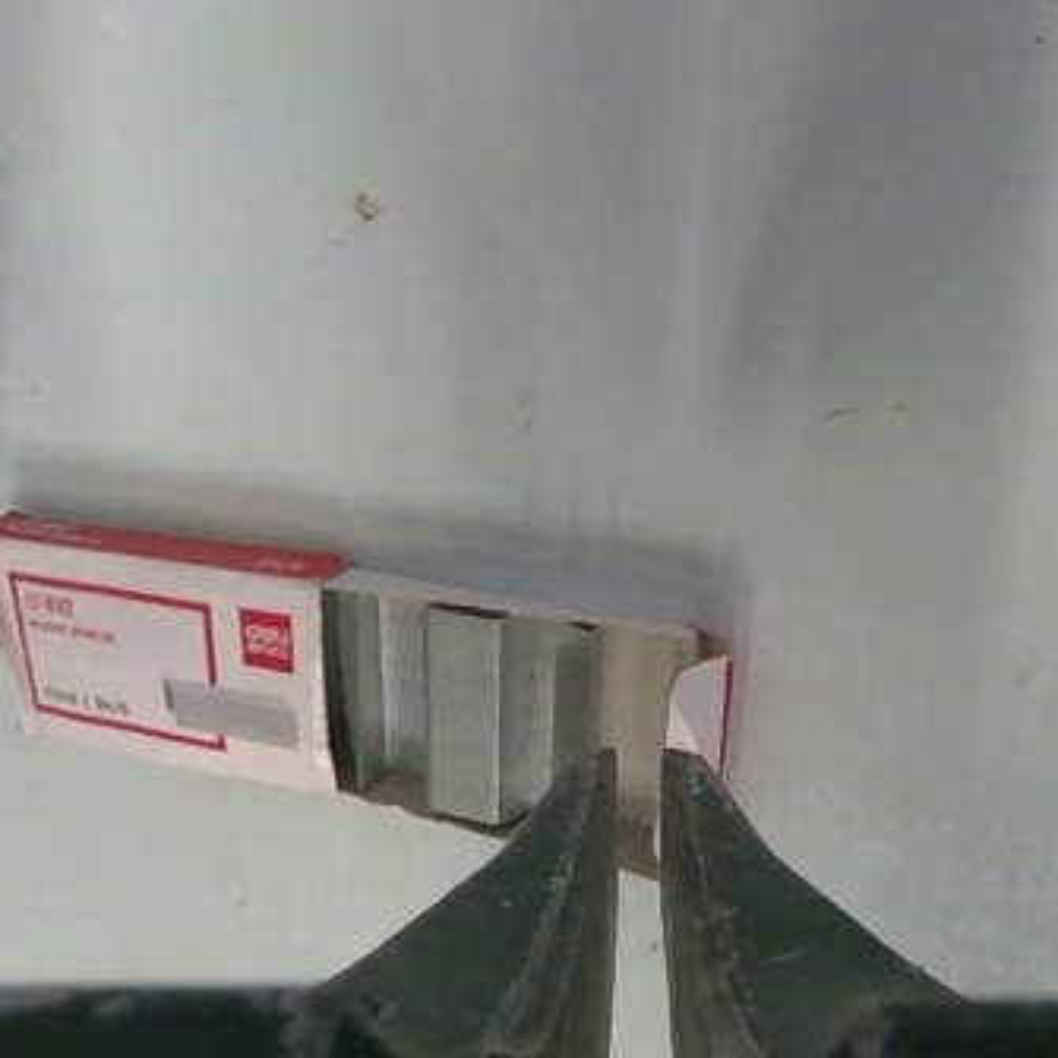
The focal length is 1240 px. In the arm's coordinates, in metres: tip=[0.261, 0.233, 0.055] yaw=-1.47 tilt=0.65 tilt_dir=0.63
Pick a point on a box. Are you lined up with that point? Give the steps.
Box: at (263, 661)
Where the gripper would land if it went straight down: (702, 704)
Gap right in the image: about -0.067 m
Gap up in the image: about 0.001 m
Image right, in the arm's axes = (cos(yaw), sin(yaw)) = (cos(-1.47), sin(-1.47)) = (0.101, -0.995)
Image up, in the arm's axes = (-sin(yaw), cos(yaw)) = (0.995, 0.101)
Move = gap right * image right + gap up * image up = -0.067 * (0.101, -0.995) + 0.001 * (0.995, 0.101) = (-0.006, 0.067) m
Target = tip + move = (0.261, 0.233) + (-0.006, 0.067) = (0.255, 0.300) m
Length of the move = sqrt((-0.006)^2 + 0.067^2) = 0.067 m
Lined up (within 0.02 m)? 0.067 >= 0.02, so no
